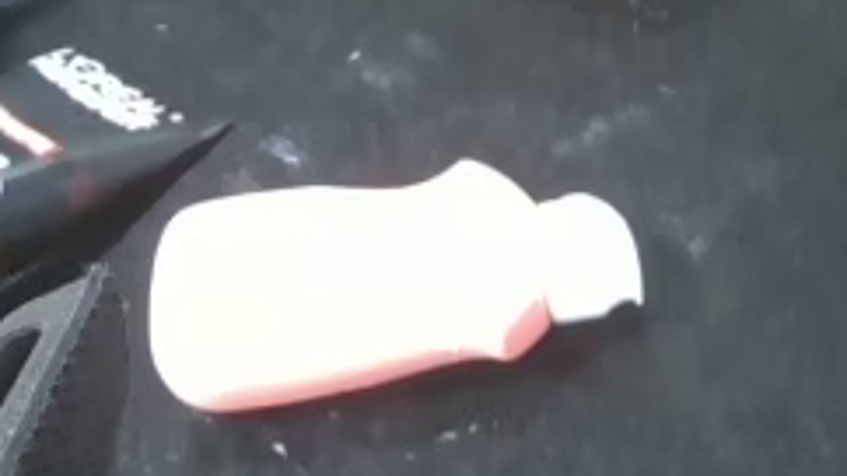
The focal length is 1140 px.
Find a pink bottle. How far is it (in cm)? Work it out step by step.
Pixel: (372, 292)
Edges: (149, 317), (636, 241)
Apparent size = √((636 - 149)² + (317 - 241)²) = 493 px
Physical size ≈ 11.9 cm
Depth = focal length · physical size / apparent size = 1140 · 11.9 / 493 = 27.5 cm
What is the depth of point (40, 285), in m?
0.33
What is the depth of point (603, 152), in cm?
29.5
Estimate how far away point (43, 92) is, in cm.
34.0
